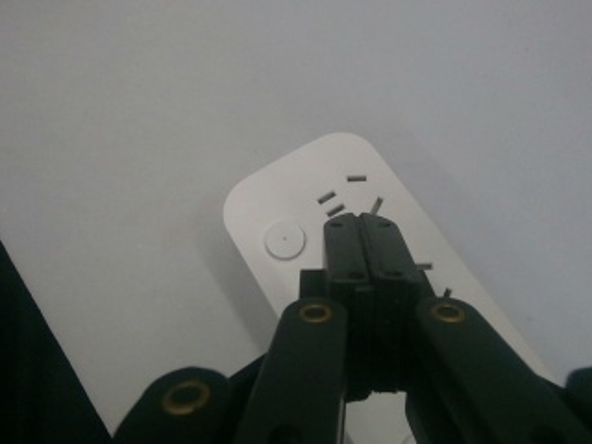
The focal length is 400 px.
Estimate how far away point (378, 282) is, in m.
0.077
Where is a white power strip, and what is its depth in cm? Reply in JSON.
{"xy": [332, 180], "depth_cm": 15.6}
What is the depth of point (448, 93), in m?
0.207
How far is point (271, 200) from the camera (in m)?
0.154
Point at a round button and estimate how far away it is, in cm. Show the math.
Pixel: (285, 237)
Edges: (265, 241), (304, 241)
Span in pixels = 304 - 265 = 39 px
Actual span ~ 1.4 cm
Depth = focal length * actual span / span in pixels = 400 * 1.4 / 39 = 14.4 cm
